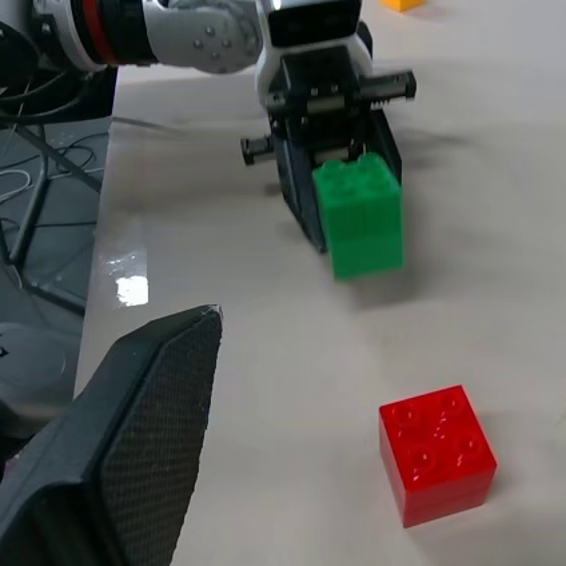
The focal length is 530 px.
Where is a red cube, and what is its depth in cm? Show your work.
Position in the image: (439, 451)
Endpoints: (419, 395), (456, 512)
Size in pixels = √((456 − 419)² + (512 − 395)²) = 123 px
Real size ≈ 4.2 cm
Depth = focal length × real size / size in pixels = 530 × 4.2 / 123 = 18.1 cm
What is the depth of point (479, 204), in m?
0.295
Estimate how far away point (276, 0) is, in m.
0.231
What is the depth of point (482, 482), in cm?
17.1
